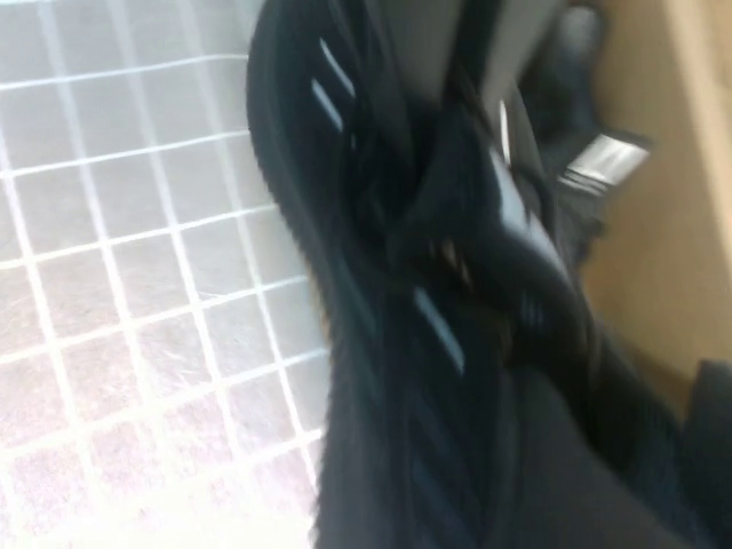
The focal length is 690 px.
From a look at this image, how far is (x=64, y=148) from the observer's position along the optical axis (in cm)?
39.3

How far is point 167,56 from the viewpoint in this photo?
0.422 m

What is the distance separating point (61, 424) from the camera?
0.372 metres

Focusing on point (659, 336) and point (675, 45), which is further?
point (659, 336)

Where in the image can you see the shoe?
(378, 287)

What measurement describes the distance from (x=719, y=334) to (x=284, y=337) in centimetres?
25.7

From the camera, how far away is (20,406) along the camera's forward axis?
0.366 metres

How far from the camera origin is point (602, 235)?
0.466 metres

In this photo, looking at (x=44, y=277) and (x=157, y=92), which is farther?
(x=157, y=92)

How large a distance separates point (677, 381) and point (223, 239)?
0.298 m

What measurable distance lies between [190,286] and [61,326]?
2.86 inches

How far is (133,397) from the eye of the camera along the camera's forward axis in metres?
0.388

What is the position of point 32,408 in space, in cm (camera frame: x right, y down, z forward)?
(-17.2, 6.7, 36.8)

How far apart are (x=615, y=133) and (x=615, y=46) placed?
72 millimetres

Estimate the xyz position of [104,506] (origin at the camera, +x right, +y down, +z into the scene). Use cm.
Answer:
(-13.6, 12.1, 37.4)

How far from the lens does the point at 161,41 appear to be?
16.60 inches

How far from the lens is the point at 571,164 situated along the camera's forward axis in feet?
1.315

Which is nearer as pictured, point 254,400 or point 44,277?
point 44,277
